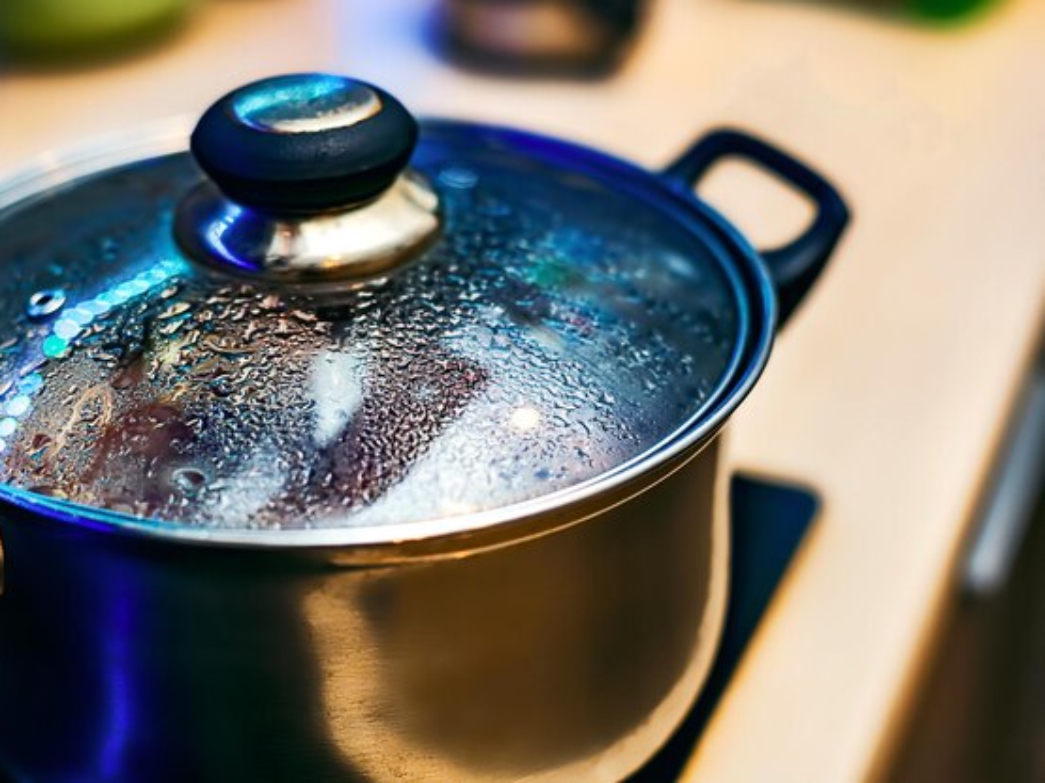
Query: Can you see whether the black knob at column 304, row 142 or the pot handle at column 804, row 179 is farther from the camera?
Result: The pot handle is further.
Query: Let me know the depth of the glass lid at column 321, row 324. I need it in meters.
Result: The glass lid at column 321, row 324 sits about 0.454 meters away.
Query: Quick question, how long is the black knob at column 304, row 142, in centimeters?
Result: It's about 5.0 centimeters long.
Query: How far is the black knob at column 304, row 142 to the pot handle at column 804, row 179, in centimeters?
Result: My estimate is 16.1 centimeters.
